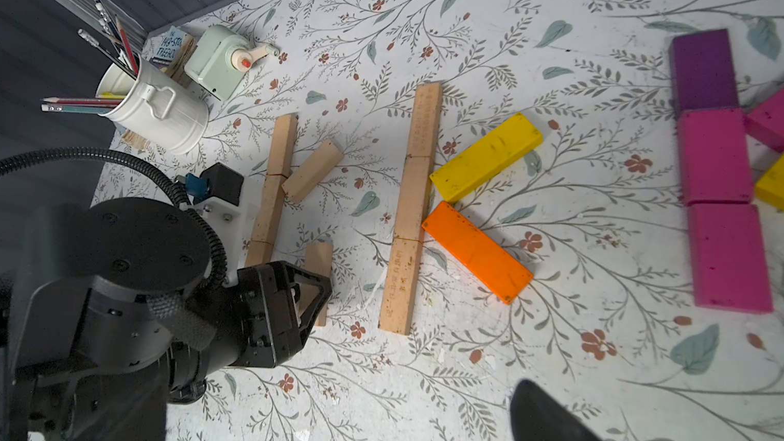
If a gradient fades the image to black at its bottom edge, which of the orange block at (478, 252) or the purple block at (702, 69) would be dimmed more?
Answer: the orange block
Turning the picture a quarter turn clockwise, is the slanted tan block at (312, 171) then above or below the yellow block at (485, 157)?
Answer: above
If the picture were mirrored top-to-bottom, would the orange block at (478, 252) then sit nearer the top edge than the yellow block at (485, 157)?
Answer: yes
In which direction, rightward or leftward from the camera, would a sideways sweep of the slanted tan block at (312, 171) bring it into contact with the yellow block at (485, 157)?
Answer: rightward
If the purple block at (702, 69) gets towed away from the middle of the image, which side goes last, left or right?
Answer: left
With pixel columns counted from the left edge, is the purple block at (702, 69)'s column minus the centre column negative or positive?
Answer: positive
